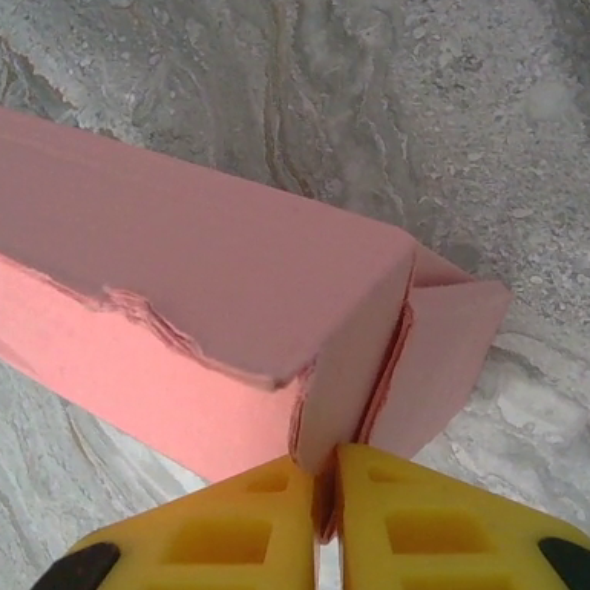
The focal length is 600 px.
Question: Are my finger tips less than 30 mm off from the box at (x=106, y=265)? Reply YES or NO.
Answer: NO

